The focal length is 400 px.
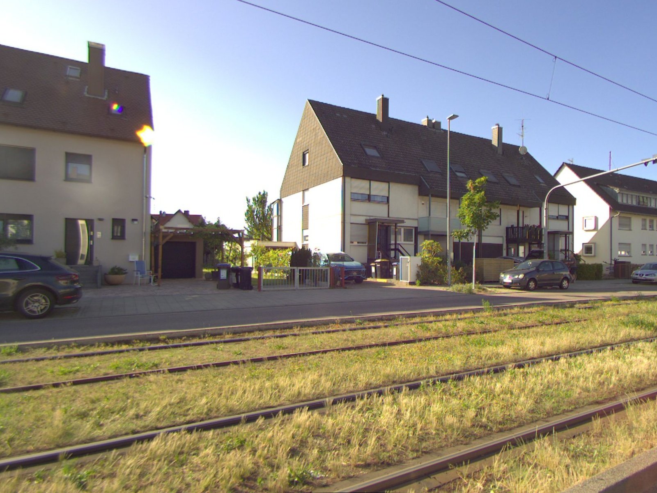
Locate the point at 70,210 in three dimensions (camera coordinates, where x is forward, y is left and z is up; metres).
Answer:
(18.89, 11.41, 1.52)

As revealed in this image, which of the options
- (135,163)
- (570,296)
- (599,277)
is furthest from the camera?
(599,277)

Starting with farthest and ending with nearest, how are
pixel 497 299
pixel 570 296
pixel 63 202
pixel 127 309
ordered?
1. pixel 63 202
2. pixel 570 296
3. pixel 497 299
4. pixel 127 309

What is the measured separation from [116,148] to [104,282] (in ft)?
19.9

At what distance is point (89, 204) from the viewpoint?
19.2m

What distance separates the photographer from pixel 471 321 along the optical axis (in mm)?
8441

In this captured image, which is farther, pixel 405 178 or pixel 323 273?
pixel 405 178

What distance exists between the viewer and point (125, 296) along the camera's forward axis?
13.7m

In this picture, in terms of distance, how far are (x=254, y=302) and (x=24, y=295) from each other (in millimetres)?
5636

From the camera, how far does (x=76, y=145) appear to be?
1901cm

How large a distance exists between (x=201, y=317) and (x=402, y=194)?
20.0m

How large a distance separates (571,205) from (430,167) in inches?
891

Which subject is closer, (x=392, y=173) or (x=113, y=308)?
(x=113, y=308)

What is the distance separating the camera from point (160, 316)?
10.2 metres

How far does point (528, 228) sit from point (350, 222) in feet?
51.4

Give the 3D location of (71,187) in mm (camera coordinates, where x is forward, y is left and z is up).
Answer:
(18916, 11386, 2540)

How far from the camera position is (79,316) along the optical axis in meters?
10.4

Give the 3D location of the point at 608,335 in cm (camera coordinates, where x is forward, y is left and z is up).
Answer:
(699, -509, -156)

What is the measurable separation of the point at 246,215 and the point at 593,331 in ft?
113

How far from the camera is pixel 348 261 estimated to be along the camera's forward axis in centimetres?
2107

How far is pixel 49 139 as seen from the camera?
18576mm

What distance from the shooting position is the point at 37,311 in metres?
10.5

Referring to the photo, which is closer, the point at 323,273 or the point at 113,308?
the point at 113,308
